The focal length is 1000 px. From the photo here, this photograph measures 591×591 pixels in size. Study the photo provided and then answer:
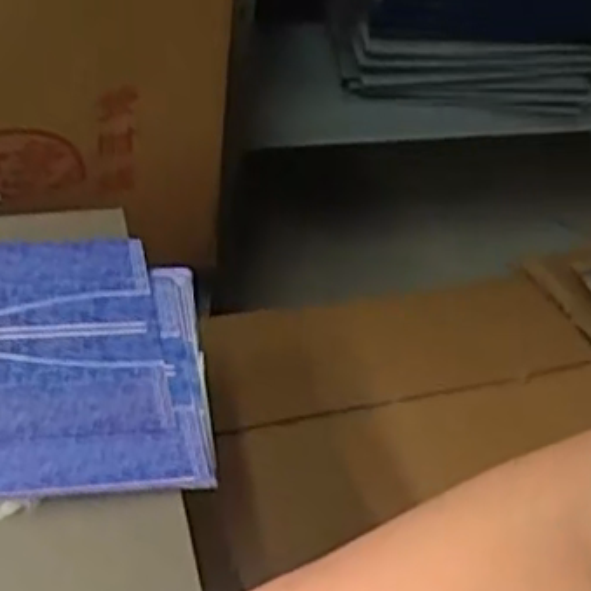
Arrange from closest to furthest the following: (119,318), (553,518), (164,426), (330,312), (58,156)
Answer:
1. (553,518)
2. (164,426)
3. (119,318)
4. (58,156)
5. (330,312)

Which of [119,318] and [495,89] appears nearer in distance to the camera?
[119,318]

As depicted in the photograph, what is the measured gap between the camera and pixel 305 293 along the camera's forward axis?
6.279 ft

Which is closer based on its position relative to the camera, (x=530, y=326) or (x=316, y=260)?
(x=530, y=326)

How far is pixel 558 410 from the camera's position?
116.7 cm

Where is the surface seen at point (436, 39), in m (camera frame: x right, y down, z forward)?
(0.238, -0.433, 1.691)

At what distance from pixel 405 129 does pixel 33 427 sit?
3.932ft

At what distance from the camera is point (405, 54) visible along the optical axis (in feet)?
5.48

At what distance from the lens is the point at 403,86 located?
1.70 m

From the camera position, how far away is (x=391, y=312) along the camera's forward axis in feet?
4.01

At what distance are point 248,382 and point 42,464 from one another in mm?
476

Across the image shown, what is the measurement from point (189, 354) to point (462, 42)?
1.12 meters

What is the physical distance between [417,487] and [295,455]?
140 millimetres

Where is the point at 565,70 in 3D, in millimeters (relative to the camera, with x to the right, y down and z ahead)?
(475, -395, 1763)

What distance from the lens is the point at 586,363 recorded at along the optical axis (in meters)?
1.24

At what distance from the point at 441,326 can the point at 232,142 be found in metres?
0.58

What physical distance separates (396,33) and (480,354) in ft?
2.26

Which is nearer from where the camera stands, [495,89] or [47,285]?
[47,285]

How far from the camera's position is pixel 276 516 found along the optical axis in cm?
105.1

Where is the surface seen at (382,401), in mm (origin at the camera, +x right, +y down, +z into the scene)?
(99, 121, 1134)

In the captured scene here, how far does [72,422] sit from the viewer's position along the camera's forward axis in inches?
26.76

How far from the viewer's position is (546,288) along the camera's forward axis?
4.412 ft

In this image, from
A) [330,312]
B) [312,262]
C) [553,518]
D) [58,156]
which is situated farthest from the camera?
[312,262]
